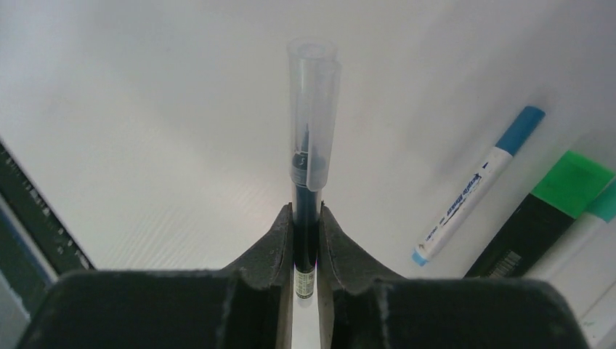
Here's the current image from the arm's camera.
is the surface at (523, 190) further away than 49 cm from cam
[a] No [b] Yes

a

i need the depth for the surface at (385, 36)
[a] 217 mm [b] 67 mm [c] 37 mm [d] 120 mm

a

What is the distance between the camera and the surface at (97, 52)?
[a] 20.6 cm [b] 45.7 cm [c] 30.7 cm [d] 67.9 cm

c

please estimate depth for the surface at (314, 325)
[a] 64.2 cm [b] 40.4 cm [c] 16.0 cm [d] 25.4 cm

d

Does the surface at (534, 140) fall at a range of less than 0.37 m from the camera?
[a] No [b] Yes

b

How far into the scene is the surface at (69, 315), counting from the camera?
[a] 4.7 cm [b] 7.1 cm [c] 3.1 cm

c

